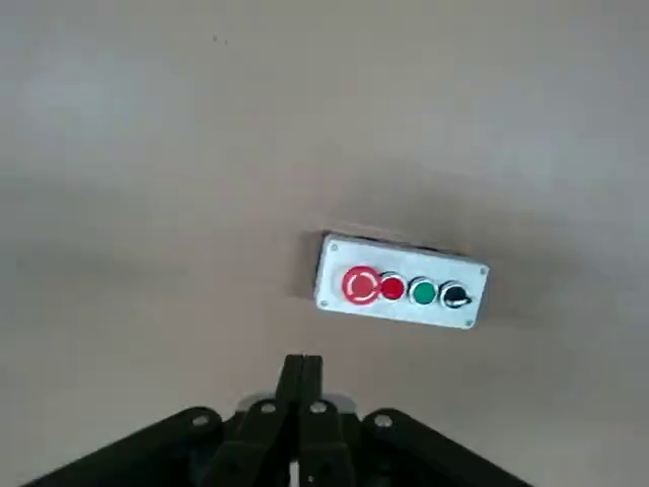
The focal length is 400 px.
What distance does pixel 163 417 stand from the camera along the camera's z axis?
0.46 meters

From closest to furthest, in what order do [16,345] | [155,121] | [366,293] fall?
1. [366,293]
2. [155,121]
3. [16,345]

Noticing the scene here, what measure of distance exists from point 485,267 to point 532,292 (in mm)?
133

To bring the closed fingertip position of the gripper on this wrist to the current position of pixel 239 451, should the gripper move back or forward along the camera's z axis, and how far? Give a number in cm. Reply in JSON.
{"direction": "back", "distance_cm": 6.9}

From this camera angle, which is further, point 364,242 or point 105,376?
point 105,376

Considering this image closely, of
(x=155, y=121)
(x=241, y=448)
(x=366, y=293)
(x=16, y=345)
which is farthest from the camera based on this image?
(x=16, y=345)

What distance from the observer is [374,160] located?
16.95 inches

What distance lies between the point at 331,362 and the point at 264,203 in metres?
0.20

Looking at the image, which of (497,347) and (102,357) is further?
(497,347)

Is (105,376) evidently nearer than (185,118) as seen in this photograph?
No

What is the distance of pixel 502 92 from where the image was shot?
1.412 ft

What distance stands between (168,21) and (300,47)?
0.13 metres

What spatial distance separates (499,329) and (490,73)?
0.30 meters

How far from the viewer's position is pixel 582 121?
44.6 cm

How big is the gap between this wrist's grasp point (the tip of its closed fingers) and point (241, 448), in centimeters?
7.4

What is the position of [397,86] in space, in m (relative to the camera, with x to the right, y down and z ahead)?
(0.075, -0.173, 0.417)

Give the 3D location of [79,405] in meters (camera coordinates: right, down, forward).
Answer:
(-0.283, 0.179, 0.447)

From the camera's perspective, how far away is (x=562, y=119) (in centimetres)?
44.3

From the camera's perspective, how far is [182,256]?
428 mm

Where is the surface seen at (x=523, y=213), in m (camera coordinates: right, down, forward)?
(0.233, -0.042, 0.461)

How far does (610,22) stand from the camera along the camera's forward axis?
0.43 m

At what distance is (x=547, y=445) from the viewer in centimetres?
52.8

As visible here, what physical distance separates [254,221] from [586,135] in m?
0.39

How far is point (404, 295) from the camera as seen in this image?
38.5 centimetres

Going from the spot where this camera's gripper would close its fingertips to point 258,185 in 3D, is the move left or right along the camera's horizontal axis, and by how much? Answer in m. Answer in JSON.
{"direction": "left", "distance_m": 0.065}

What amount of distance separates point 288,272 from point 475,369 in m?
0.27

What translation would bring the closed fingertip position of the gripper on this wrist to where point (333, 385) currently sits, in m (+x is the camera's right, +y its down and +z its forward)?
(0.017, 0.114, 0.320)
